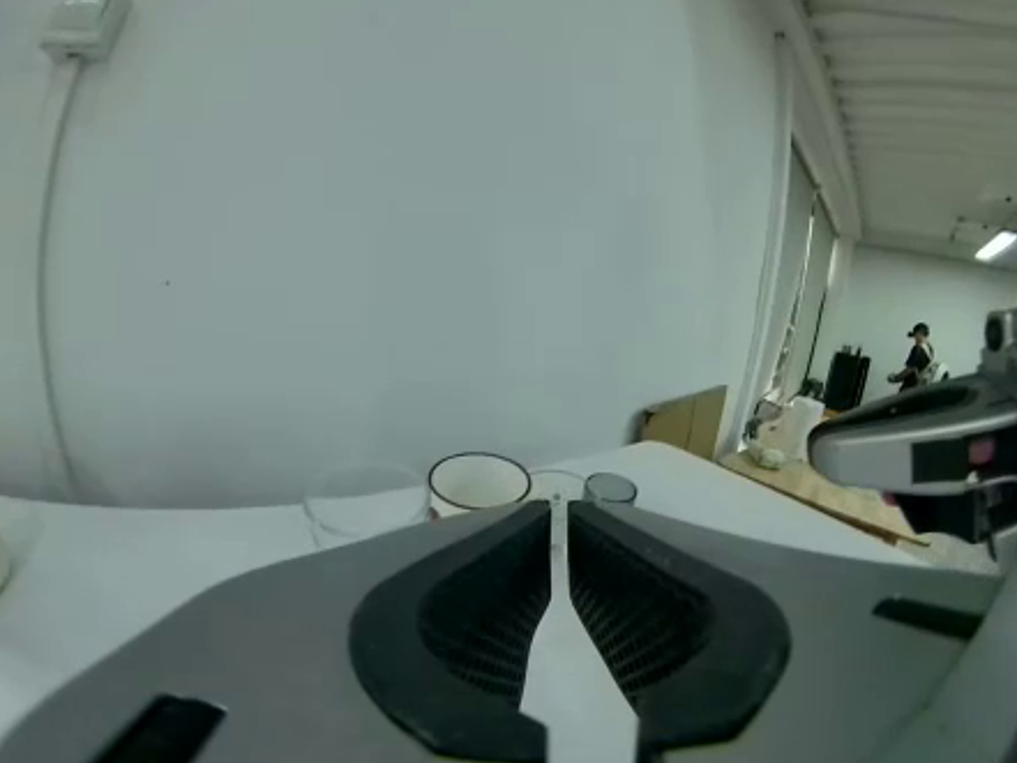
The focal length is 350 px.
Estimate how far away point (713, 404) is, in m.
1.172
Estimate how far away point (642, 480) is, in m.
0.450
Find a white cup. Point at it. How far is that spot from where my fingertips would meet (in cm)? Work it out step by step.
Where the fingertips would meet: pixel (573, 497), depth ≈ 11.0 cm
White cup: pixel (478, 487), depth ≈ 26.0 cm
Ahead = object depth - fingertip depth = 26.0 - 11.0 = 15.0 cm
Right of the fingertips ≈ -6.5 cm
Down from the fingertips ≈ 6.6 cm
Total distance = sqrt(ahead^2 + right^2 + down^2) = sqrt(15.0^2 + (-6.5)^2 + 6.6^2) = 17.6 cm
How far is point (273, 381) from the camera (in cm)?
35.4
